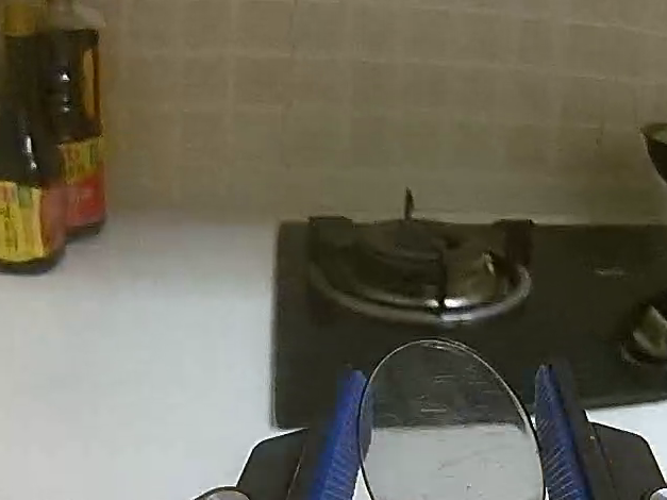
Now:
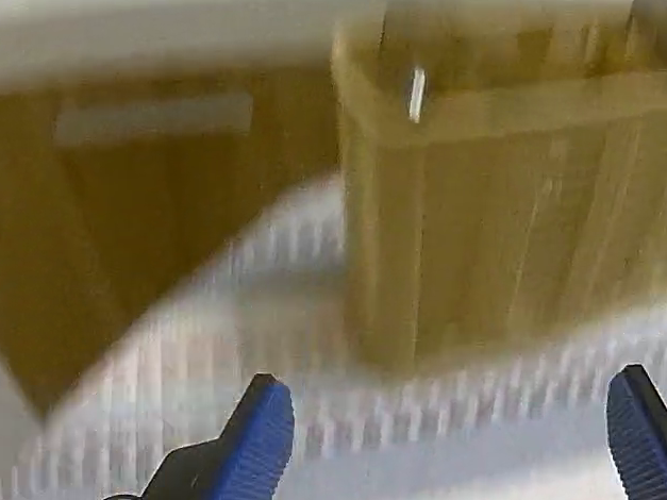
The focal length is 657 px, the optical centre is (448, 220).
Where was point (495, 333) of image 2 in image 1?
out of view
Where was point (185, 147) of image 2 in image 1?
out of view
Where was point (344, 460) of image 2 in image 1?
out of view
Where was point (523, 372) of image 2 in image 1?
out of view
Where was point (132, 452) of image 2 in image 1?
out of view
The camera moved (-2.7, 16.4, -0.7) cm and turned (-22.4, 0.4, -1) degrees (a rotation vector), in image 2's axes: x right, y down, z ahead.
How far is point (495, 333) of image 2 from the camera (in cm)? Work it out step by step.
In image 1: out of view, so can't triangulate
Depth by eye ≈ 28.0 cm
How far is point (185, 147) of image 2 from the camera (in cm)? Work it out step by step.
In image 1: out of view, so can't triangulate
Depth by eye ≈ 41.2 cm
